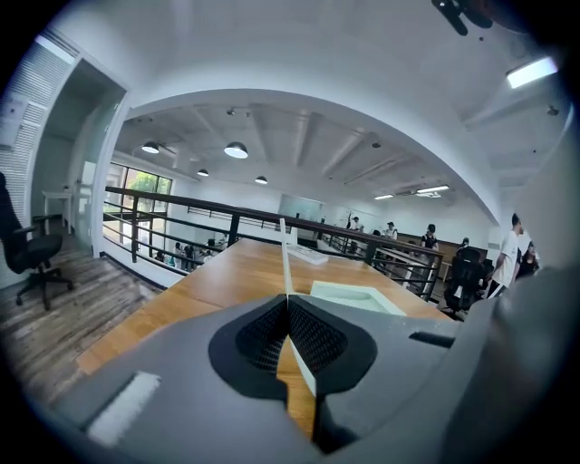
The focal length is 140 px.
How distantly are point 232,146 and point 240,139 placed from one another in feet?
8.839

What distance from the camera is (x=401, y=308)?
39.1 centimetres

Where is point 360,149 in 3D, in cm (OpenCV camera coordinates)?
(236.1, -260.9, 379.4)

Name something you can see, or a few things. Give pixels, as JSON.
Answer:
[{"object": "cover", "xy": [283, 255]}]

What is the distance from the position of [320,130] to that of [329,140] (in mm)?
567

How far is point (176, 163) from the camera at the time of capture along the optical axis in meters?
3.736

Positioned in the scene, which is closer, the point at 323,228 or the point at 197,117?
the point at 323,228

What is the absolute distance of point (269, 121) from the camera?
11.516 ft

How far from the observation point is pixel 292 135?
13.531 feet

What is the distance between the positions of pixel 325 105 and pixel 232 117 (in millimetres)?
3663

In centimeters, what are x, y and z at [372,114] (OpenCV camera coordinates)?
(84.1, -114.4, 99.8)

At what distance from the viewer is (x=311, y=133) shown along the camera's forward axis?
3.820 m

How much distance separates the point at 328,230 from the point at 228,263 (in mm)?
855

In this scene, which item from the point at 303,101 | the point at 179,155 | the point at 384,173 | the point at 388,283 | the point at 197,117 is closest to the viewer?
the point at 388,283

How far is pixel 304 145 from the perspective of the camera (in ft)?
15.238

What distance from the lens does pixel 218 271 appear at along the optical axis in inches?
17.49

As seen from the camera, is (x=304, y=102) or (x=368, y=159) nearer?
(x=304, y=102)

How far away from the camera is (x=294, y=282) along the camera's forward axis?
0.498m
